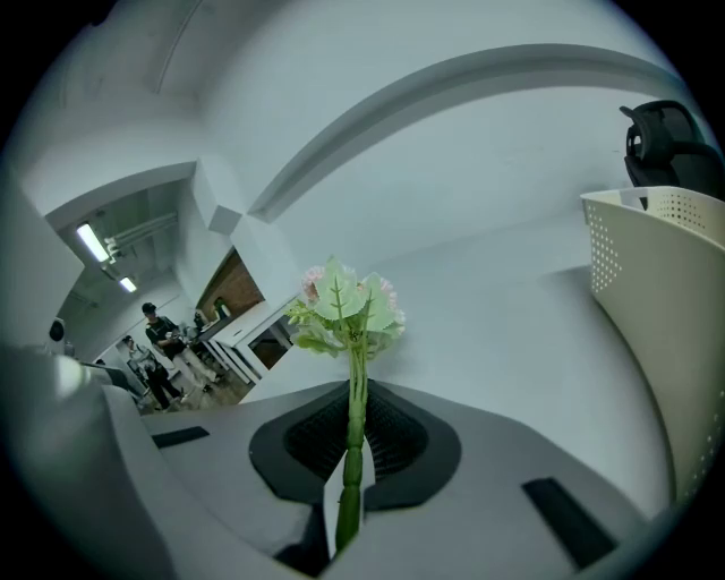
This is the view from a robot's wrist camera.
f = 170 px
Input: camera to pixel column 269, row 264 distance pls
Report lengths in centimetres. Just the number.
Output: 124.1
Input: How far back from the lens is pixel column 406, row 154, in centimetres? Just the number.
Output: 68.3
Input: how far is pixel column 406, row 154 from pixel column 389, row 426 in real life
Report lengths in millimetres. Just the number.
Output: 973
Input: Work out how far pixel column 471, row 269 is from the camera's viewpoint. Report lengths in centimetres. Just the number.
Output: 41.2
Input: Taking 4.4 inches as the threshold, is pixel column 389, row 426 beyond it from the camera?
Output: No.
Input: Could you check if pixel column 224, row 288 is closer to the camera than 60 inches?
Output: No.
